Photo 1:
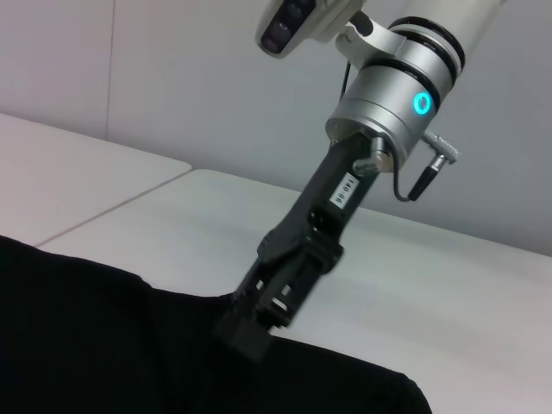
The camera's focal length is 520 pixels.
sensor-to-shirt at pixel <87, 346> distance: 361 mm
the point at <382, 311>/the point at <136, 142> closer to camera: The point at <382, 311>
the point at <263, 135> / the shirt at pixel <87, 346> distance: 504 mm
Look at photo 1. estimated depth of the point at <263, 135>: 806 mm
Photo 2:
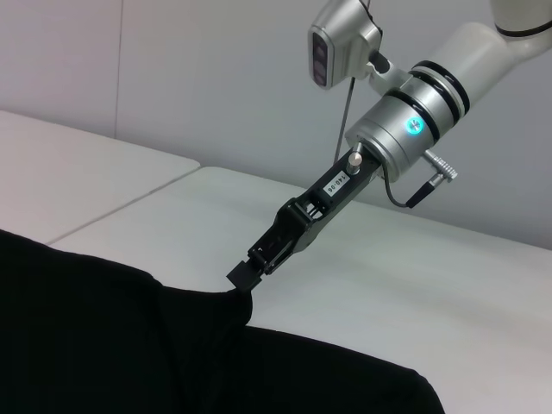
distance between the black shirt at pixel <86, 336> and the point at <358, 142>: 247 mm
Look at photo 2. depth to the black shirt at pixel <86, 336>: 369 mm
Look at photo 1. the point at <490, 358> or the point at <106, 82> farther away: The point at <106, 82>
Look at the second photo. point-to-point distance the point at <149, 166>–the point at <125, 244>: 262 mm
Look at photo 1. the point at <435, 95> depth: 372 mm
